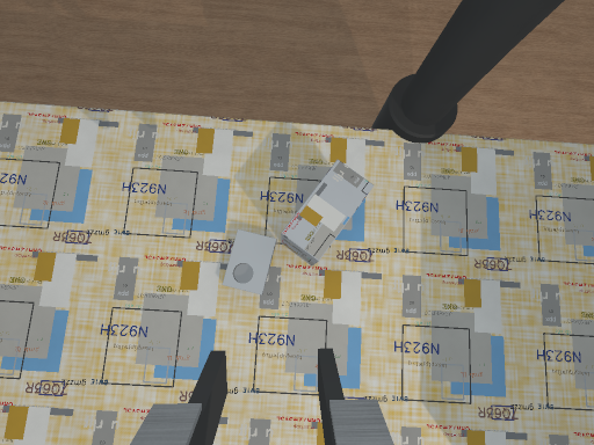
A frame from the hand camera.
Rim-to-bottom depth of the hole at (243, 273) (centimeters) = 1.1 centimeters
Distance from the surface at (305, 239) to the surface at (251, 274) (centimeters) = 11.0 centimeters
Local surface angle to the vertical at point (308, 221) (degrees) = 90°
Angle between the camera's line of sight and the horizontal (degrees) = 80°
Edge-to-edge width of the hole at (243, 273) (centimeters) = 2.4 centimeters
